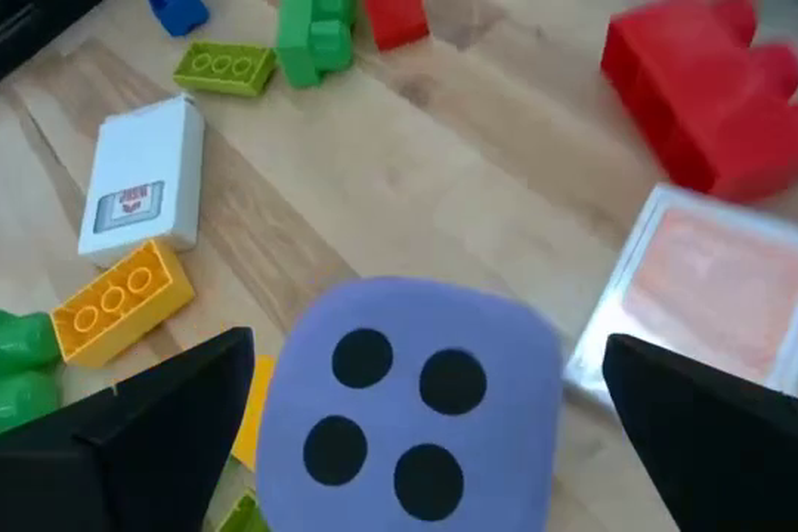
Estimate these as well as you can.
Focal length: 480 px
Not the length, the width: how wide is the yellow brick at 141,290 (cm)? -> Something like 3.8 centimeters.
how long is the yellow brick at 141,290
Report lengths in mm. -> Estimated 68 millimeters.
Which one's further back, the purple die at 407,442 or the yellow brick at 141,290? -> Looks like the yellow brick.
